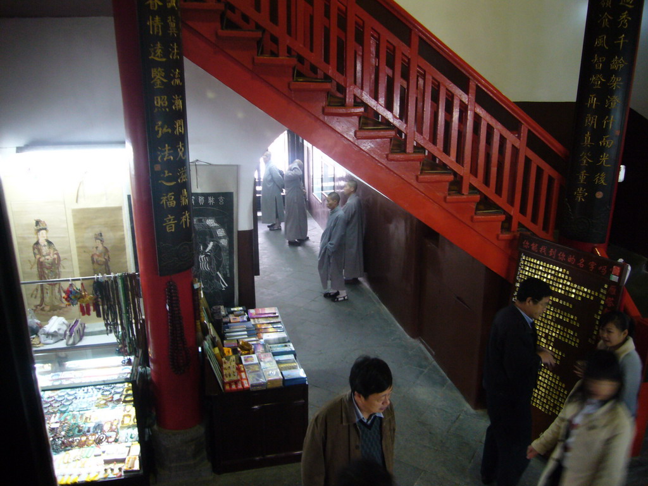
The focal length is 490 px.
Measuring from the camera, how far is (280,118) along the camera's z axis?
4.07m

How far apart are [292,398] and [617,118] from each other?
11.5ft

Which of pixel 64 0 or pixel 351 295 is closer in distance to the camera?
pixel 64 0

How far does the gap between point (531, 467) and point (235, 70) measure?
417 cm

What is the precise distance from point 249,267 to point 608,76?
4.05 metres

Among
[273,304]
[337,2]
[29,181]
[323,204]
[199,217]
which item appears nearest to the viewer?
[337,2]

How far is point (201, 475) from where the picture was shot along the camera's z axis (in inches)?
168

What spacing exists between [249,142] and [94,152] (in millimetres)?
1585

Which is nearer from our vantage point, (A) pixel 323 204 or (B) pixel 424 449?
(B) pixel 424 449

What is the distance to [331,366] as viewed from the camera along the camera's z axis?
604cm

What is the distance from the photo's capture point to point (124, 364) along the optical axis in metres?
4.18

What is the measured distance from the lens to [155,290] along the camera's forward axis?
384 cm

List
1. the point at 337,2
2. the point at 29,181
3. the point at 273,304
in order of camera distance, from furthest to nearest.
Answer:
the point at 273,304 → the point at 29,181 → the point at 337,2

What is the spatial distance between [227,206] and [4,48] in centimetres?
253

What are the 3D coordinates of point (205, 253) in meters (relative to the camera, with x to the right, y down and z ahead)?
(-1.35, 0.12, 5.64)

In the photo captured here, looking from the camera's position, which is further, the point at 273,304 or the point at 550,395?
the point at 273,304

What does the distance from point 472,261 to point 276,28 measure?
9.59 ft

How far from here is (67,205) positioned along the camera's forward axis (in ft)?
15.8

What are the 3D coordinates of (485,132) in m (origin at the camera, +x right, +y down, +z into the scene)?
(1.39, -0.95, 4.24)

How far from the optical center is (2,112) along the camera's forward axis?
467cm

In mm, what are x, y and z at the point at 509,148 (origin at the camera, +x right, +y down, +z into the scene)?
(1625, -831, 4332)

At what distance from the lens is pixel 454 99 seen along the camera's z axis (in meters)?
4.21

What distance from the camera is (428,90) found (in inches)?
164
